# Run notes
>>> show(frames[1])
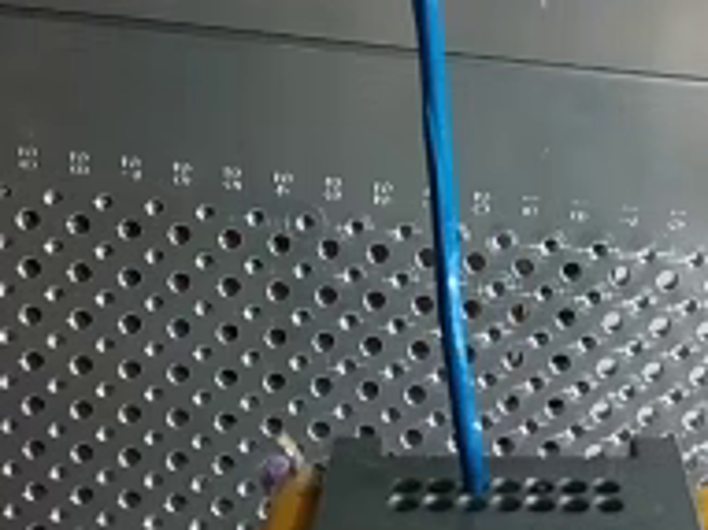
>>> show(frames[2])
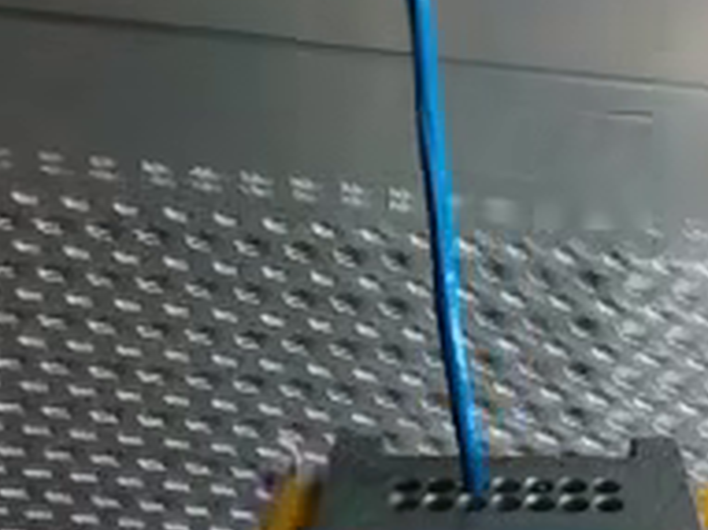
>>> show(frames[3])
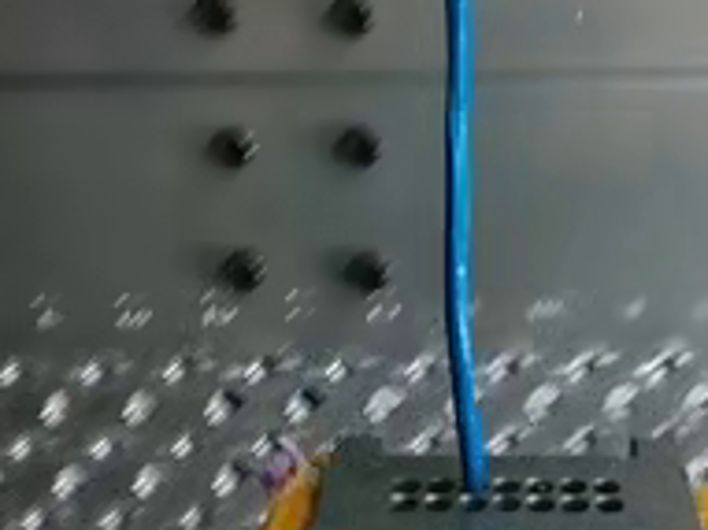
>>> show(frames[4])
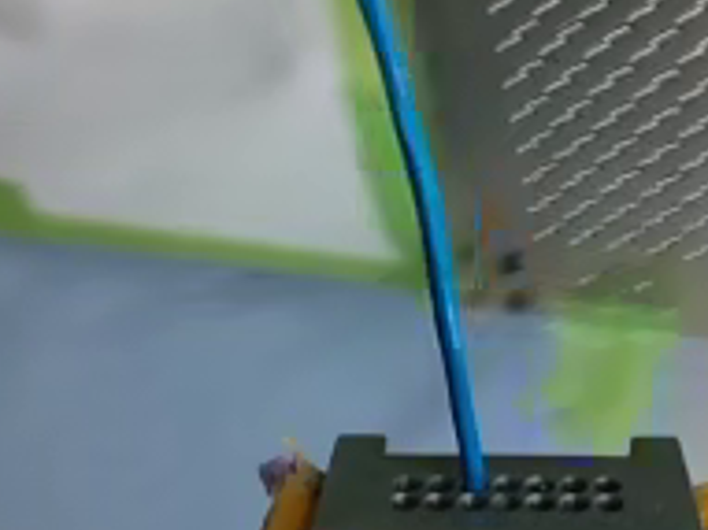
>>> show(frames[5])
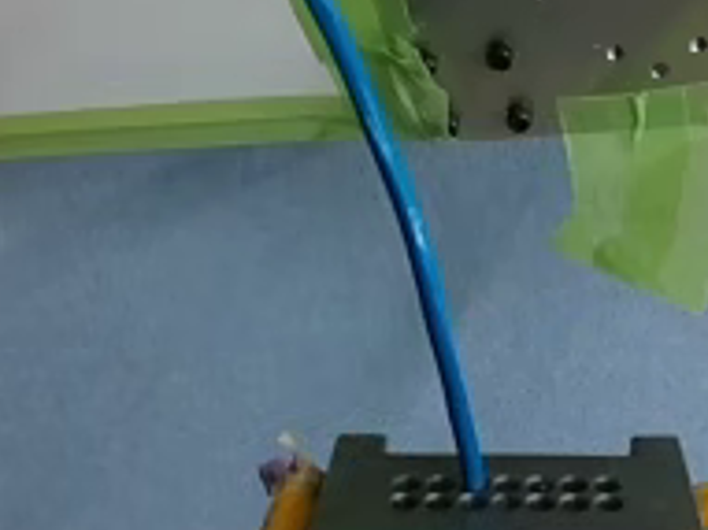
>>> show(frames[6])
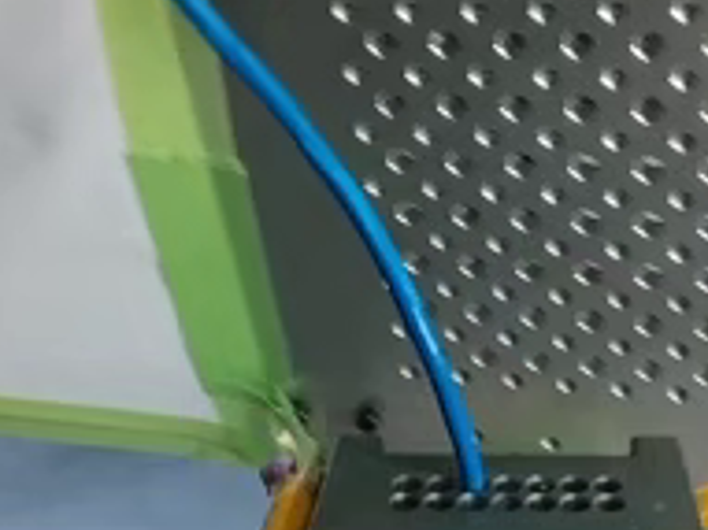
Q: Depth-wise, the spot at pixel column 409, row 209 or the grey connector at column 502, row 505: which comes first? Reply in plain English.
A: Weighing the spot at pixel column 409, row 209 against the grey connector at column 502, row 505 for camera distance, the nearer is the grey connector at column 502, row 505.
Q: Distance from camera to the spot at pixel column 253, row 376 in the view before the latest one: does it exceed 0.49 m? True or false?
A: True.
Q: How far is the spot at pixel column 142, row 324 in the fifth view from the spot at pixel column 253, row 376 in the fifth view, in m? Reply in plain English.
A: Between the spot at pixel column 142, row 324 in the fifth view and the spot at pixel column 253, row 376 in the fifth view, the distance is 0.07 m.
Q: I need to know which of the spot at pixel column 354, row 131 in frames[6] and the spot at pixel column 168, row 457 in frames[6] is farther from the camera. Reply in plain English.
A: Comparing the spot at pixel column 168, row 457 in frames[6] and the spot at pixel column 354, row 131 in frames[6], the more distant object is the spot at pixel column 168, row 457 in frames[6].
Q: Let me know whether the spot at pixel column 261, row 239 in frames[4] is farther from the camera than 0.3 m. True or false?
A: True.
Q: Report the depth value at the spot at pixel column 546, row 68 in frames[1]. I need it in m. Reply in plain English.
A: The camera's distance to the spot at pixel column 546, row 68 in frames[1] comes out to 0.43 m.
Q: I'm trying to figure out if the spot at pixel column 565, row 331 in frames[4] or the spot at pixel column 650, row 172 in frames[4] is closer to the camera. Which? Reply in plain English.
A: Weighing the spot at pixel column 565, row 331 in frames[4] against the spot at pixel column 650, row 172 in frames[4] for camera distance, the nearer is the spot at pixel column 650, row 172 in frames[4].
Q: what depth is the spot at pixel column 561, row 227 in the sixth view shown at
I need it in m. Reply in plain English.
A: The depth of the spot at pixel column 561, row 227 in the sixth view shown is 0.36 m.
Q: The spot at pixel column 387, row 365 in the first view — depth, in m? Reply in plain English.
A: The spot at pixel column 387, row 365 in the first view lies at roughly 0.47 m from the camera.
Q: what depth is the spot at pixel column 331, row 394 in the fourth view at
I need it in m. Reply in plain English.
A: The range from the camera to the spot at pixel column 331, row 394 in the fourth view is 0.82 m.
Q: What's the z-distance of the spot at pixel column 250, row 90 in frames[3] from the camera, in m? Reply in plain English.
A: The camera's distance to the spot at pixel column 250, row 90 in frames[3] comes out to 0.26 m.
